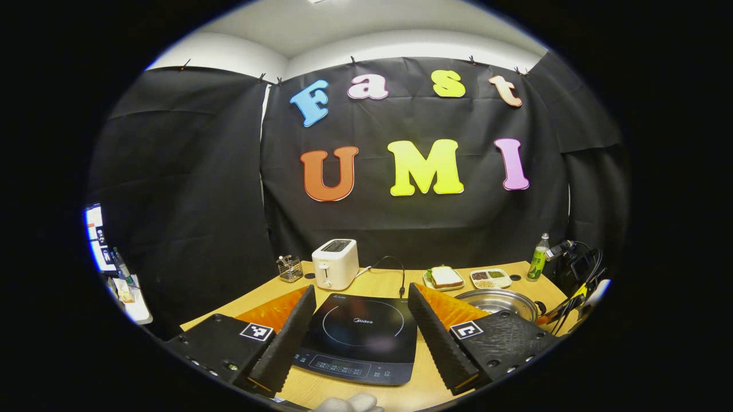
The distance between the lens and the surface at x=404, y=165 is 79.5 centimetres.
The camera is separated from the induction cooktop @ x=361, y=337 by 29.6 centimetres.
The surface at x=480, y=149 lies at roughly 69.9 centimetres from the camera.
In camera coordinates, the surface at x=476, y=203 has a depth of 71.6 centimetres.
